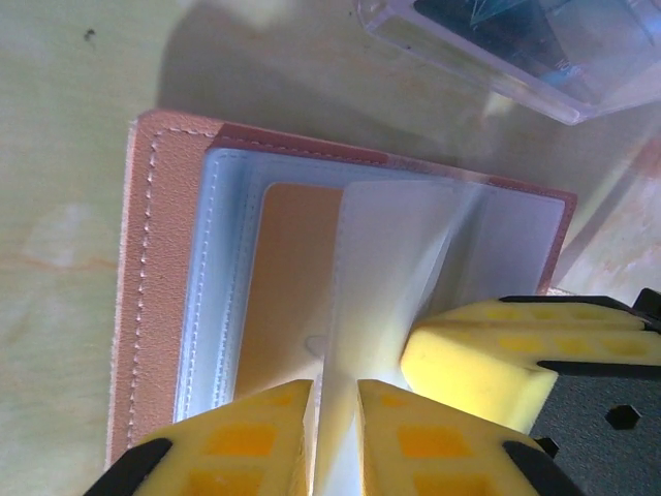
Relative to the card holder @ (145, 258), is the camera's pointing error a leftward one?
No.

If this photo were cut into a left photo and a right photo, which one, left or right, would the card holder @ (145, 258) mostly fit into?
Left.

